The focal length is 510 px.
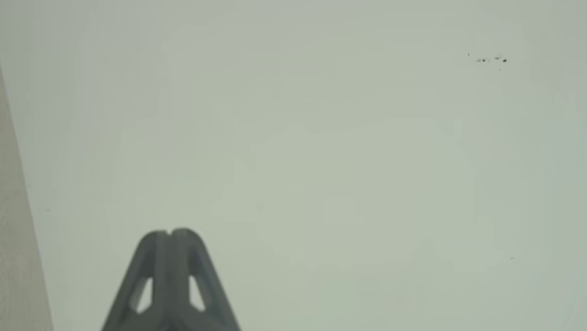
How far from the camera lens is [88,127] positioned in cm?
55.2

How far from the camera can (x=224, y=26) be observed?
1.787ft

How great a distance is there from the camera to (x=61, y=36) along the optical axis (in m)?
0.519

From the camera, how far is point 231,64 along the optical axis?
558 mm

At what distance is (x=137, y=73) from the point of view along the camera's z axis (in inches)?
21.40

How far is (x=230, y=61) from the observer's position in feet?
1.826

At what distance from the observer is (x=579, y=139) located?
64.0 cm

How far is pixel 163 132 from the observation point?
1.861 ft

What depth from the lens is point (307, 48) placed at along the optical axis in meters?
0.566
